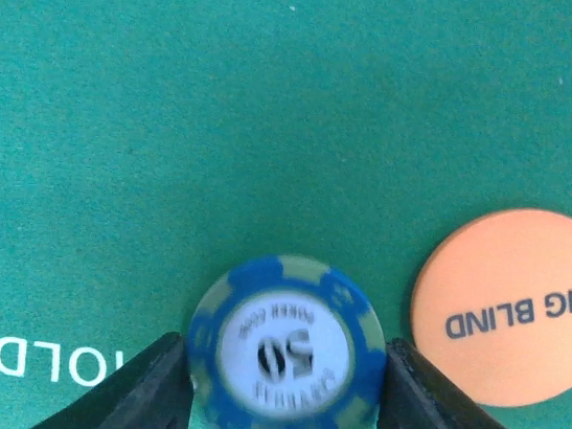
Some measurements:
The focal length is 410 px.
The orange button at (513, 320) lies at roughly 9.5 centimetres from the camera.
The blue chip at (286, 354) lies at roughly 7.9 centimetres from the camera.
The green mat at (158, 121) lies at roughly 8.9 centimetres from the camera.
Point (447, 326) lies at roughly 9.5 centimetres from the camera.
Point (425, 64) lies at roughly 8.8 centimetres from the camera.
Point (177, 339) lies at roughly 8.3 centimetres from the camera.
